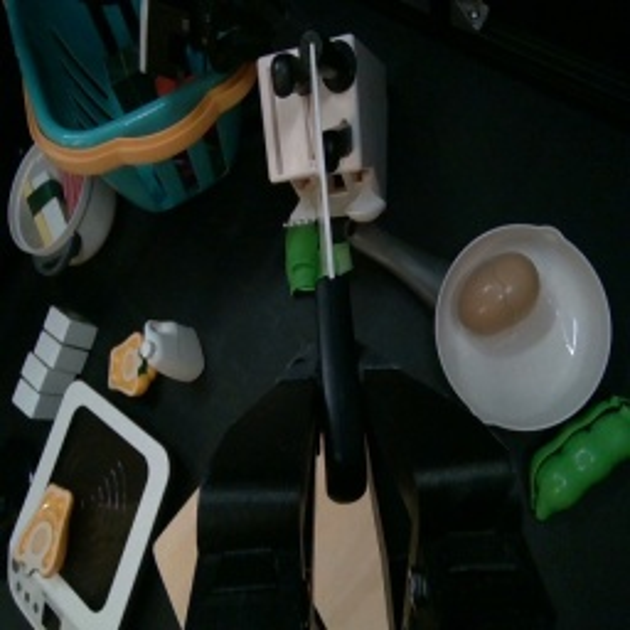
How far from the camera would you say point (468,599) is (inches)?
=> 2.6
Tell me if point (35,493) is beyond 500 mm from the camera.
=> no
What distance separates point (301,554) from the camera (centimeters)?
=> 7.4
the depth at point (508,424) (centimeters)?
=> 27.5
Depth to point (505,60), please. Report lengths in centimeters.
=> 33.3
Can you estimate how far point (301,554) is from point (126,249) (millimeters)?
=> 436
